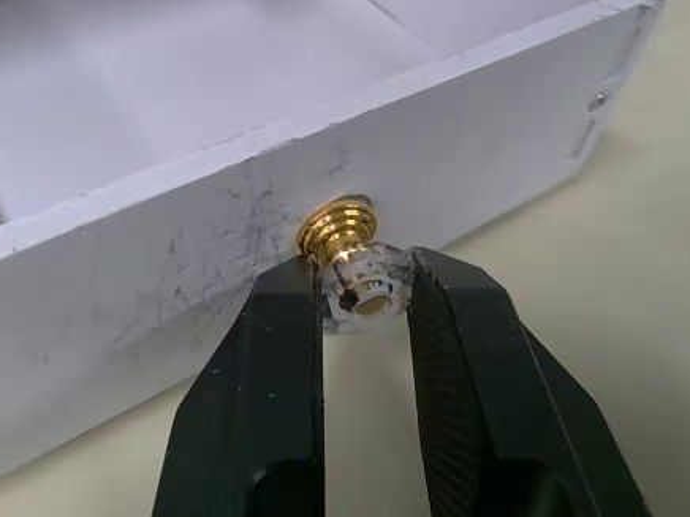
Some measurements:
Q1. Answer this for the image: the spot at pixel (242, 158) closer to the camera than the spot at pixel (127, 441)?
A1. Yes

Q2. How much distance separates the camera from the spot at pixel (3, 163), in mm?
A2. 136 mm

Q3. Quick check: how far is the spot at pixel (255, 377) from the spot at pixel (586, 195), in mm?
A3. 110 mm

Q4. From the camera, how far is the spot at pixel (592, 457), in mm?
A4. 62 mm

Q5. Depth-wise, the spot at pixel (586, 195) or the spot at pixel (255, 377): which comes first?
A5. The spot at pixel (255, 377)

Q6. Between the spot at pixel (3, 163) and the spot at pixel (127, 441), how far is it, in mm?
A6. 73 mm

